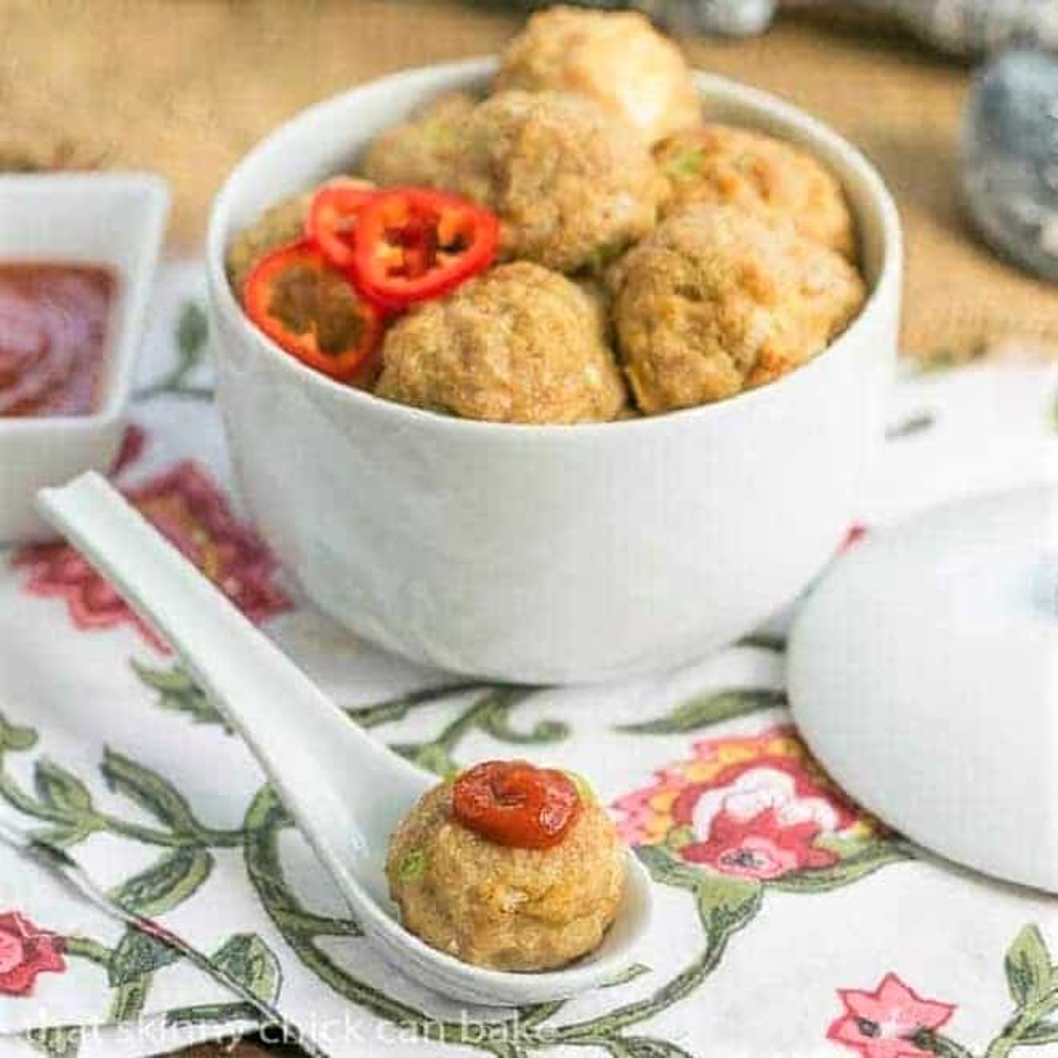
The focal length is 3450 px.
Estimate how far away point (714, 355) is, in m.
0.602
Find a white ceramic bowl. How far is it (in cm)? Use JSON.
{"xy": [550, 492], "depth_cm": 59.4}
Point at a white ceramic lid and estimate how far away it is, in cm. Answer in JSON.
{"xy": [943, 680], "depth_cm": 60.9}
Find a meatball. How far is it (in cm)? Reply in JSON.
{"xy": [725, 305], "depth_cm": 60.2}
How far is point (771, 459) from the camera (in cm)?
60.6
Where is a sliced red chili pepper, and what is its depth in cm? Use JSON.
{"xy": [314, 313], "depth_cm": 62.9}
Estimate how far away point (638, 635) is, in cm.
61.8
